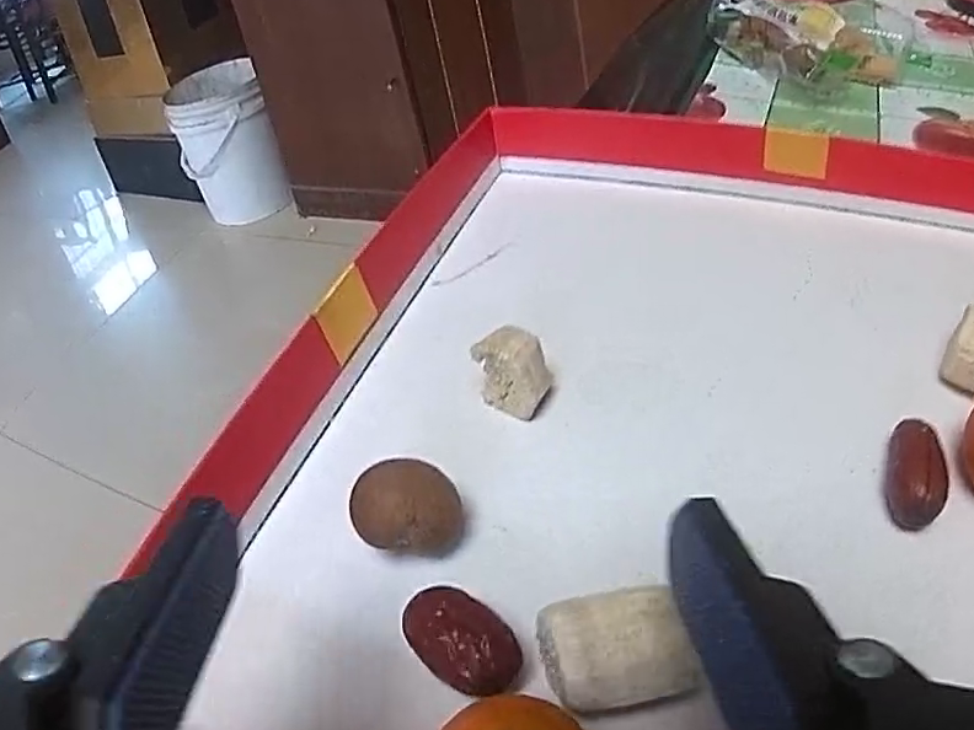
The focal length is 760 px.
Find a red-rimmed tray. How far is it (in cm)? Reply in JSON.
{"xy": [930, 186], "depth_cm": 23.9}
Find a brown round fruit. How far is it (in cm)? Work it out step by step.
Position in the image: (407, 505)
Endpoints: (349, 507), (464, 507)
Apparent span = 464 − 349 = 115 px
Physical span ≈ 2.6 cm
Distance = focal length × physical span / apparent span = 760 × 2.6 / 115 = 17.2 cm
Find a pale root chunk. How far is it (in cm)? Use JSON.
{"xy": [616, 647], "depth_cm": 12.9}
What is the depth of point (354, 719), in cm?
14.5
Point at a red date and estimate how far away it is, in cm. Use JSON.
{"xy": [463, 640], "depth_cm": 14.3}
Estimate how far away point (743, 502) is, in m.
0.172
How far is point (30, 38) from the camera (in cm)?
340.5
